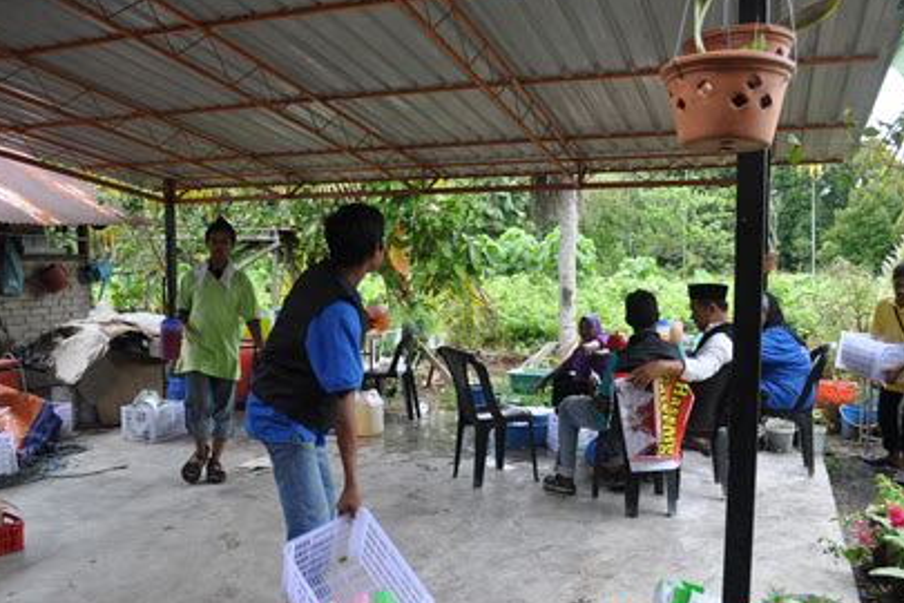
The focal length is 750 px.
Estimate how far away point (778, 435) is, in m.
5.81
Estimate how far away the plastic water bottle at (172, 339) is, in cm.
593.0
